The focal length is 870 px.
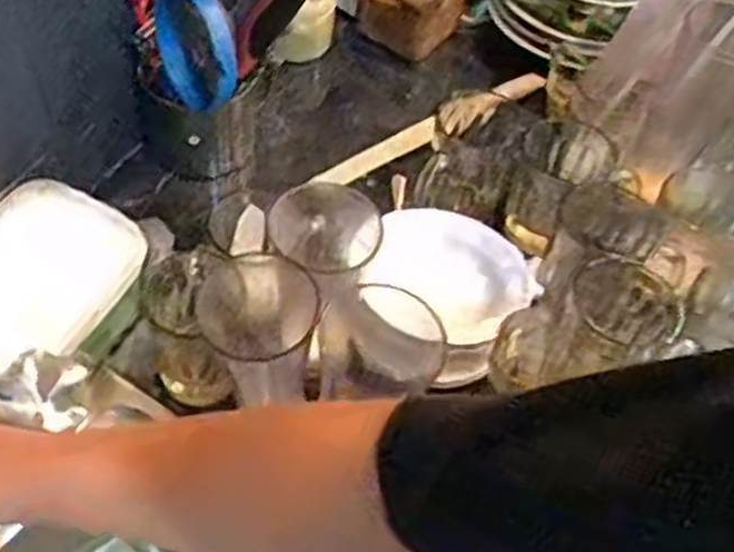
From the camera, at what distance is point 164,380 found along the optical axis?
698 millimetres

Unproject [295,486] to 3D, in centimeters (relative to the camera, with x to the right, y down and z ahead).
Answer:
(-3.5, 9.9, 42.4)

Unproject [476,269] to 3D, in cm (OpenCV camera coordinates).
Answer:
(9.1, -0.7, 76.3)

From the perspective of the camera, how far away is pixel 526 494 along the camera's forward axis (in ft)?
1.25

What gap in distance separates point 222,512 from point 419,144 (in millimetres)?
516

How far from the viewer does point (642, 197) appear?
2.562ft

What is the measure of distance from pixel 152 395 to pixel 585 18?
609mm

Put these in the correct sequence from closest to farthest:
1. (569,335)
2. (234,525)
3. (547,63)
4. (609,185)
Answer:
(234,525) → (569,335) → (609,185) → (547,63)

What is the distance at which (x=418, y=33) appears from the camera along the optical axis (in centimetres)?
98.7

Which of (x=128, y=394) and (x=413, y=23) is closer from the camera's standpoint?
(x=128, y=394)

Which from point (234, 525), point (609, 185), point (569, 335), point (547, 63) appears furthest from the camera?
point (547, 63)

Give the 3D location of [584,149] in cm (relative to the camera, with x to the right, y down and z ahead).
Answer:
(19.6, -11.7, 81.7)

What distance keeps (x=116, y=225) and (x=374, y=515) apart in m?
0.38

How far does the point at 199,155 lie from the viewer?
830mm

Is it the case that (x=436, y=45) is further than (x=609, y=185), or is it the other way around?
(x=436, y=45)

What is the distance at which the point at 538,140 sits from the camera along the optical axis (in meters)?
0.83

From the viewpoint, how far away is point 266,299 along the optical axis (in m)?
0.67

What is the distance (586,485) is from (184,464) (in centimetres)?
18.5

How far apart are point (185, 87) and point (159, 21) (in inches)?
2.53

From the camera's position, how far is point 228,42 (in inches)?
26.11

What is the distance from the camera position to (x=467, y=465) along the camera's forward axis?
1.259 feet

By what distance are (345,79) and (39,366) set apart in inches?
20.01

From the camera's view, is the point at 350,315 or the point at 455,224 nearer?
the point at 350,315
